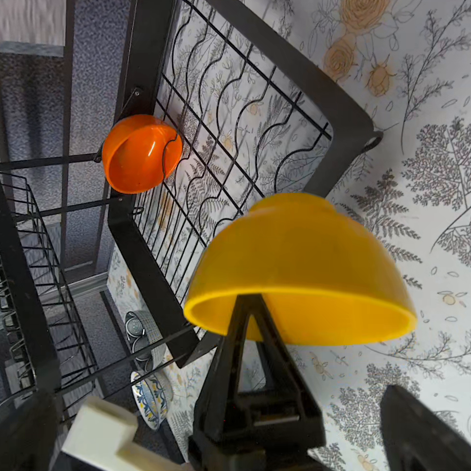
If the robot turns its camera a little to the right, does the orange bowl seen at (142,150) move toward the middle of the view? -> no
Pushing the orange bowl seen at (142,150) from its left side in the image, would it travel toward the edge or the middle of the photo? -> the middle
